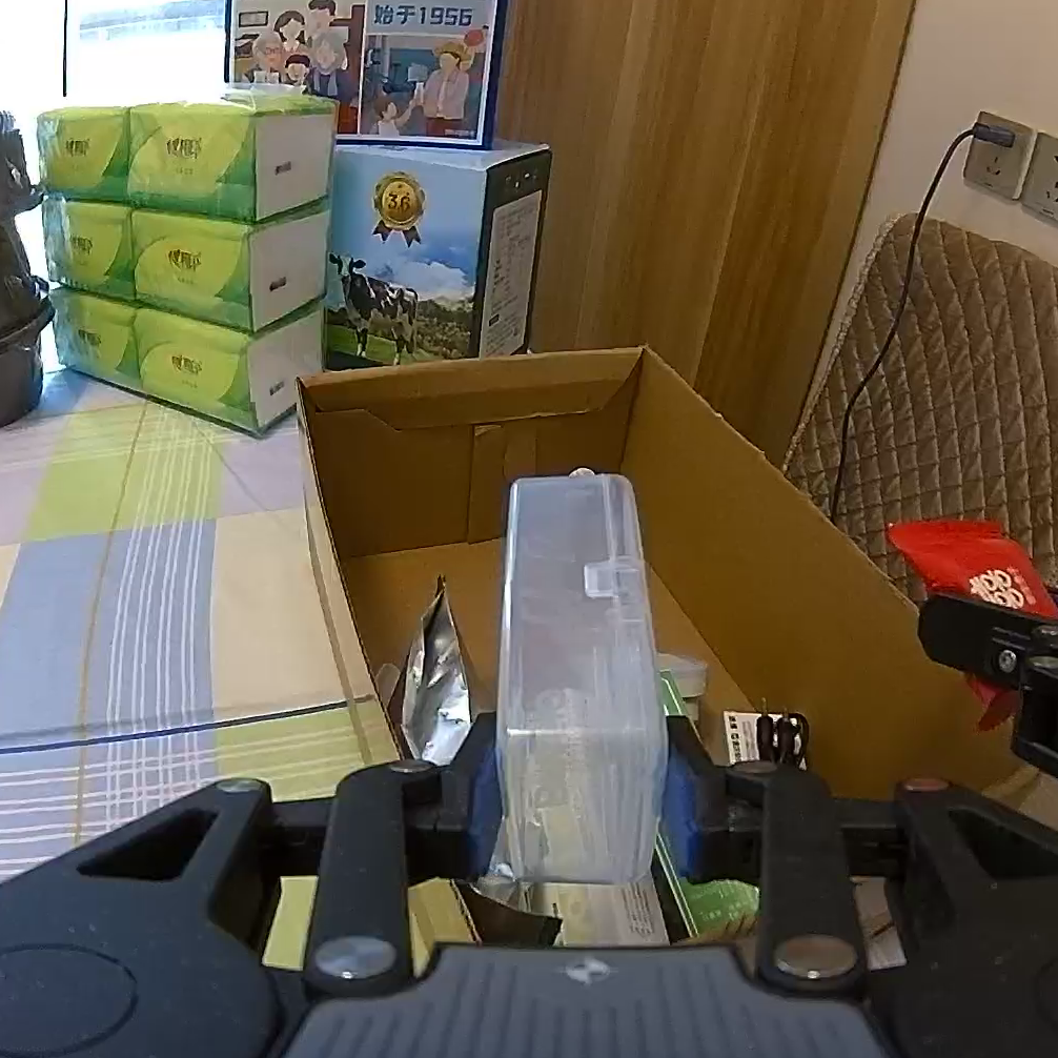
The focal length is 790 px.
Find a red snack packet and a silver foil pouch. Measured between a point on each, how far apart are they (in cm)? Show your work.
Red snack packet: pixel (969, 571), depth: about 20.0 cm
Silver foil pouch: pixel (433, 677), depth: about 32.2 cm
Offset across the image: about 17.7 cm
Depth offset = 32.2 - 20.0 = 12.2 cm
Straight-line distance = sqrt(offset across the image^2 + depth offset^2) = sqrt(17.7^2 + 12.2^2) = 21.5 cm
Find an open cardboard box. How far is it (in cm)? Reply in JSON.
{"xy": [769, 546], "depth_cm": 40.1}
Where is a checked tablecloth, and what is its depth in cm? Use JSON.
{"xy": [23, 589], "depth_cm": 40.9}
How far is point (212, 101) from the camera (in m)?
0.436
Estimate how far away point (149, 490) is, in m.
0.505
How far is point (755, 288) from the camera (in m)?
0.926
